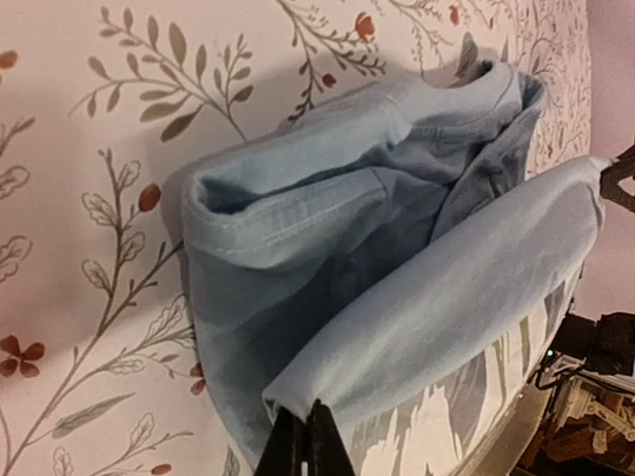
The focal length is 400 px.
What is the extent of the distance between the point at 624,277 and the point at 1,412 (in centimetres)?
86.1

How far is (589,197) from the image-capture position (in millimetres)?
228

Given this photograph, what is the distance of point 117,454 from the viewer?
0.359ft

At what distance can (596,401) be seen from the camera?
3.656 feet

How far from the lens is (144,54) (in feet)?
0.297

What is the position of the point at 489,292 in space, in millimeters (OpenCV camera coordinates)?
(70, 23, 152)

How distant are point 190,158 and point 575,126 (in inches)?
19.52

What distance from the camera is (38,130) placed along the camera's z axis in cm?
7.7

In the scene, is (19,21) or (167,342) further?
(167,342)

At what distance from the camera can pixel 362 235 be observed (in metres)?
0.144

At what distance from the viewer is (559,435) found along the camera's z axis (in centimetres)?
350.9

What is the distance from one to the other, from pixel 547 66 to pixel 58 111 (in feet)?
1.251

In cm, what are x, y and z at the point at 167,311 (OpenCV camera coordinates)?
(-4.5, 2.2, 11.4)

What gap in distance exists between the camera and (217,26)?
0.335 ft

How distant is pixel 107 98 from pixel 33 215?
35mm

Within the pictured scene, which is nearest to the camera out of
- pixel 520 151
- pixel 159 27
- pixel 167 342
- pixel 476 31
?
pixel 159 27

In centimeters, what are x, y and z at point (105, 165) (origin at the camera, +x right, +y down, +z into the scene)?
(-5.4, -1.8, 9.1)

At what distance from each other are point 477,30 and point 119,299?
22.9cm

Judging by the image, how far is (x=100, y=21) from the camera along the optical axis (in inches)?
3.15

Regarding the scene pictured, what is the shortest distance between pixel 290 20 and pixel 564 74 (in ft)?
1.254

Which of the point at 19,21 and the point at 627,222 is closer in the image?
the point at 19,21

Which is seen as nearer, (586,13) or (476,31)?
(476,31)

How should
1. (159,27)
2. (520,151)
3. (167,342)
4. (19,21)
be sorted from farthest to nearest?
1. (520,151)
2. (167,342)
3. (159,27)
4. (19,21)
